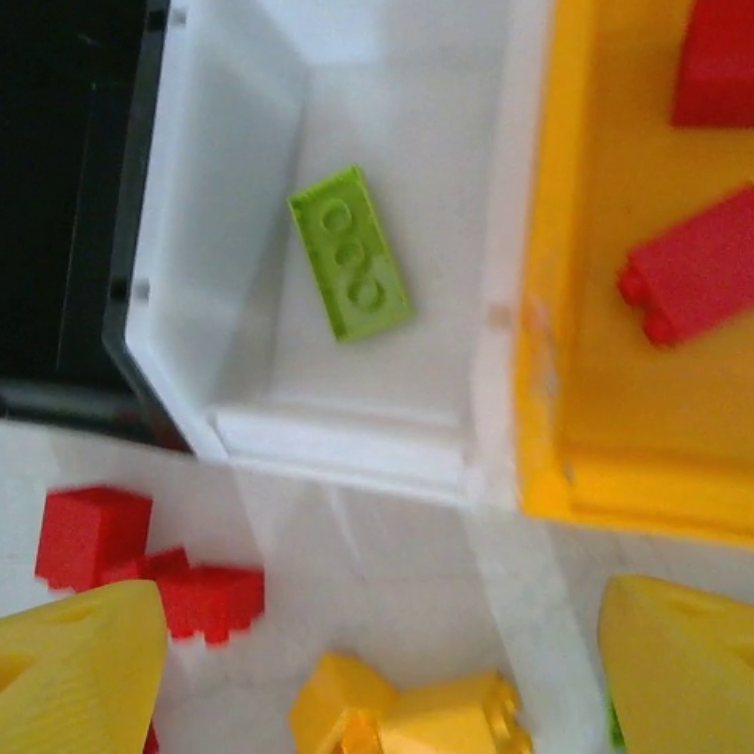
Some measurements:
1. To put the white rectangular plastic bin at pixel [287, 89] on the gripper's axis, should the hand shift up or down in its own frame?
Up
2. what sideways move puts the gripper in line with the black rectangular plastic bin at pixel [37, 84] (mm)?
Left 153 mm
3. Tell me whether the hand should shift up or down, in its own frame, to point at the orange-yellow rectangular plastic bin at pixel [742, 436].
Down
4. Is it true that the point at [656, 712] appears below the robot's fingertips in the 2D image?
Yes
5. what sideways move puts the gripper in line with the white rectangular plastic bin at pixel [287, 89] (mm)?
Left 36 mm
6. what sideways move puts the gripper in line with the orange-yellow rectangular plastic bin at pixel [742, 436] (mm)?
Right 119 mm
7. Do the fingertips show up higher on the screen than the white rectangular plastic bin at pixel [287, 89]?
No
